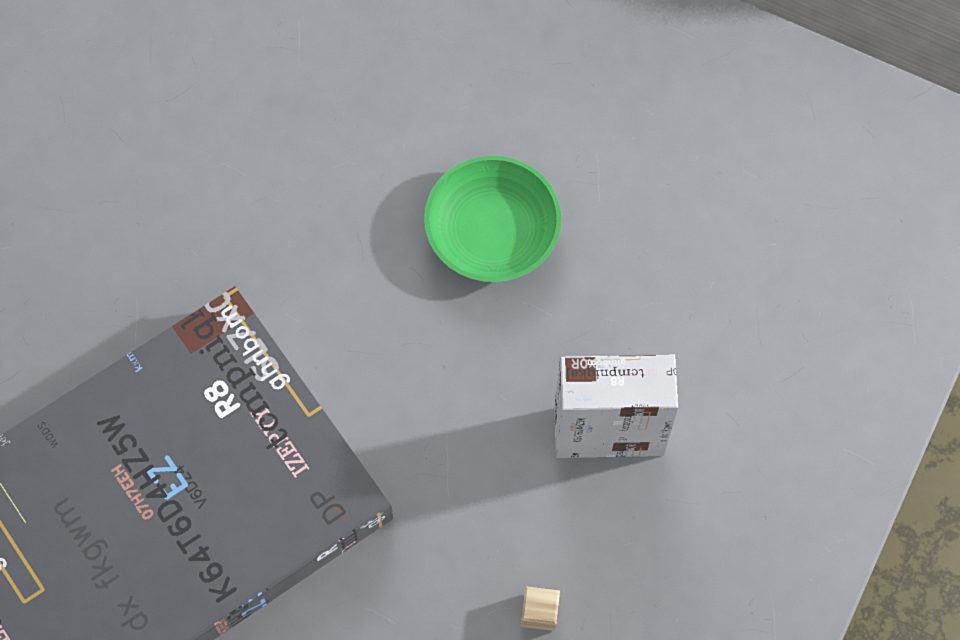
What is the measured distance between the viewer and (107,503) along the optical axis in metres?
1.267

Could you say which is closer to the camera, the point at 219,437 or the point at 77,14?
the point at 219,437

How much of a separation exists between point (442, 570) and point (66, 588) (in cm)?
22.0

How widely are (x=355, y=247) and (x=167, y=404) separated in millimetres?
160

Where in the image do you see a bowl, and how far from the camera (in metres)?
[492,218], 1.359 metres

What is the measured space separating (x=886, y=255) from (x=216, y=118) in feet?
1.431

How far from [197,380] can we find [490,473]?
0.185 m

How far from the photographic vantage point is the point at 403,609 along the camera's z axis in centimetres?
127.6

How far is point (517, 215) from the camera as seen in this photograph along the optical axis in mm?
1360

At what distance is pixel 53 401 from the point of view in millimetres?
1289

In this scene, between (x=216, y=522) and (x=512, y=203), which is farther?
(x=512, y=203)

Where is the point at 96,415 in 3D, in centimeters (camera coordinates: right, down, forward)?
(-22.9, 5.7, 128.6)

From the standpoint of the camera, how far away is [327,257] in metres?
1.353

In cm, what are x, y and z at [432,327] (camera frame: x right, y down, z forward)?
(-3.0, 0.5, 133.7)

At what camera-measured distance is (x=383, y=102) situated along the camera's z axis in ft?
4.564

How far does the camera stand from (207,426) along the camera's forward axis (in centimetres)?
128.4

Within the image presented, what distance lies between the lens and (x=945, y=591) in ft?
6.465
